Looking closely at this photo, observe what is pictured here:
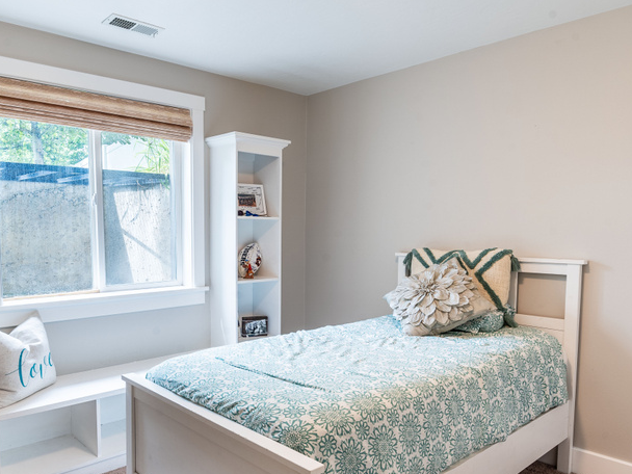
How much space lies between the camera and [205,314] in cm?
348

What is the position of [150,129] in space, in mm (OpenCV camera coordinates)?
(-1048, -671, 3097)

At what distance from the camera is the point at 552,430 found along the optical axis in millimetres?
2642

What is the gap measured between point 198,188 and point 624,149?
2.40 metres

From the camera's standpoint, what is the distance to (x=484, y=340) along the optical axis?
2.59m

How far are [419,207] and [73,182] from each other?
2.21 meters

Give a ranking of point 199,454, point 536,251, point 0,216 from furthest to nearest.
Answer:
point 536,251 > point 0,216 > point 199,454

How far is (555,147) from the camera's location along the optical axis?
296 cm

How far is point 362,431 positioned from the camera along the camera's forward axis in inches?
60.8

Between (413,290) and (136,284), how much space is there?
171 centimetres

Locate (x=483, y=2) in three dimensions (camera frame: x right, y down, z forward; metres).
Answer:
(0.78, -1.11, 2.62)

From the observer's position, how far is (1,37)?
8.25ft

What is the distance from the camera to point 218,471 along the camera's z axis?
5.36 feet

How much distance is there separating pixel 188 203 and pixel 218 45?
3.32ft

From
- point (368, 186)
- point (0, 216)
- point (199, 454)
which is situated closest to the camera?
point (199, 454)

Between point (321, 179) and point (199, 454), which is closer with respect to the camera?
point (199, 454)

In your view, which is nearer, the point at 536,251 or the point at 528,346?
the point at 528,346

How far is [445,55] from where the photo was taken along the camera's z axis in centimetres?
335

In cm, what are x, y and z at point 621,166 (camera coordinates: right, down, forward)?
(150, -34, 276)

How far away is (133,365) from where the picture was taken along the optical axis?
2996 millimetres

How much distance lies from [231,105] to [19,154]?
1506 millimetres

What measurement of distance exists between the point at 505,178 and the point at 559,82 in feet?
1.81
